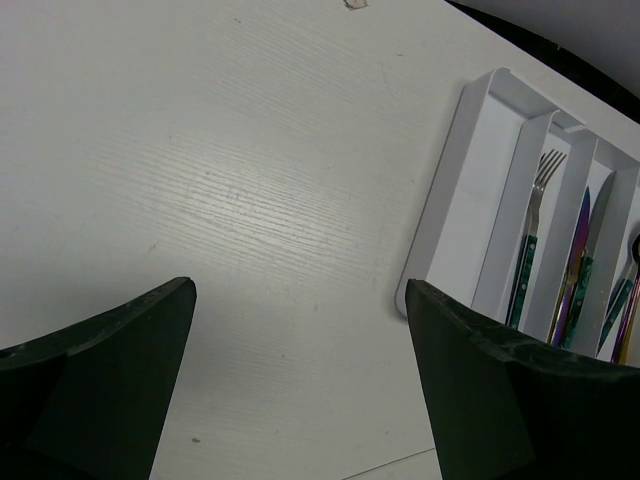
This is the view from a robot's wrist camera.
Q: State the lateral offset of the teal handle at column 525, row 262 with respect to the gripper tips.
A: right: 24.1 cm
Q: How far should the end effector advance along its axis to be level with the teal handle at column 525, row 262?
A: approx. 17.9 cm
